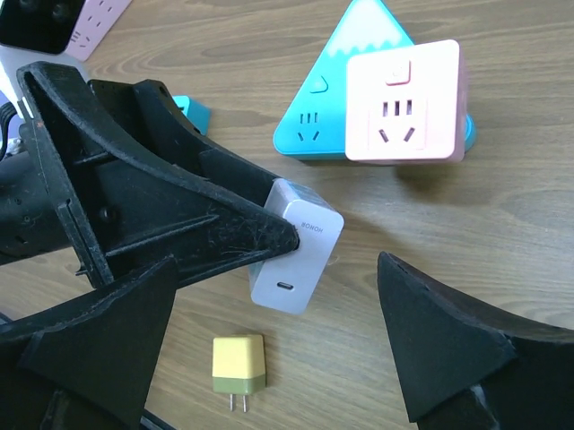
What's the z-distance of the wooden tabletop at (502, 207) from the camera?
Around 23.5 centimetres.

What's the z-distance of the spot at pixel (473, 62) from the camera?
Around 25.8 centimetres.

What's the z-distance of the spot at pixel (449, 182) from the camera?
Around 25.4 centimetres.

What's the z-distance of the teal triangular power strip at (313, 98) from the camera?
Around 27.8 centimetres.

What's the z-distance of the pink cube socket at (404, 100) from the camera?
Around 18.6 centimetres.

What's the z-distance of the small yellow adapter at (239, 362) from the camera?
Around 28.7 centimetres.

